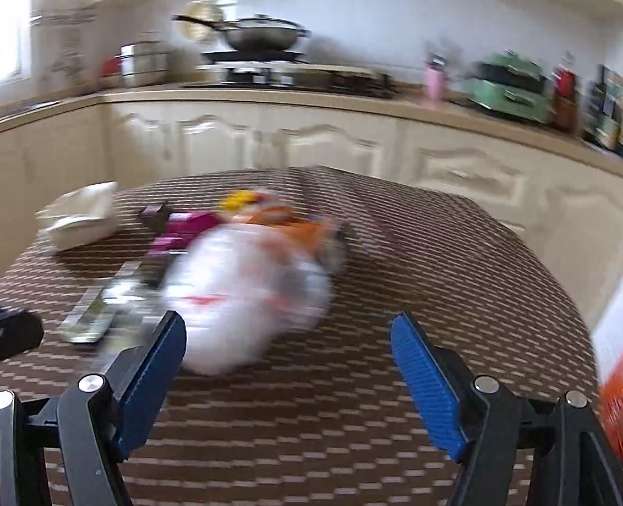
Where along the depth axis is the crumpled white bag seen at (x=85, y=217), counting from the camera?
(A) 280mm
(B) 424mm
A

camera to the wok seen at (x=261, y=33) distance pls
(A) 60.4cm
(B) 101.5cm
B

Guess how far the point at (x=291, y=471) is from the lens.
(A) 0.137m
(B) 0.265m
A

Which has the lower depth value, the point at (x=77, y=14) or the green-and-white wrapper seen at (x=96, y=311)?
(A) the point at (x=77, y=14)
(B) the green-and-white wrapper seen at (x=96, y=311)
B

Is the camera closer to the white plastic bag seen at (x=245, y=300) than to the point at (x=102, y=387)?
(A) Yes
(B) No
B

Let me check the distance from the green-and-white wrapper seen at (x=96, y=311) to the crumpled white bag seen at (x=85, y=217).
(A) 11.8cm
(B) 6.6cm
A

